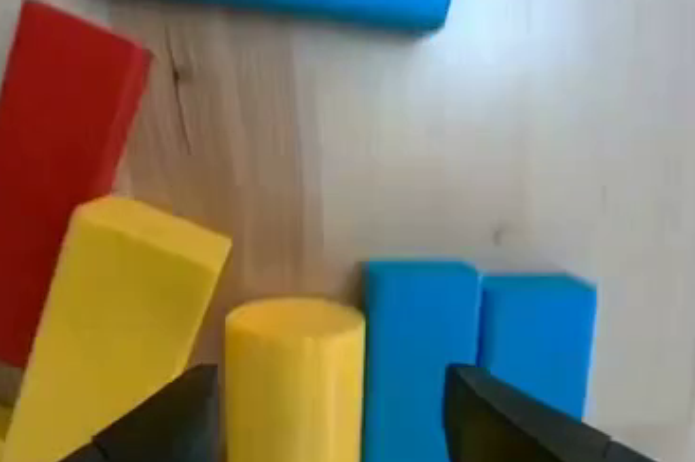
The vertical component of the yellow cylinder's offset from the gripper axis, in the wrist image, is 4mm up.
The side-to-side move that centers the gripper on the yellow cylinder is 6mm to the left.
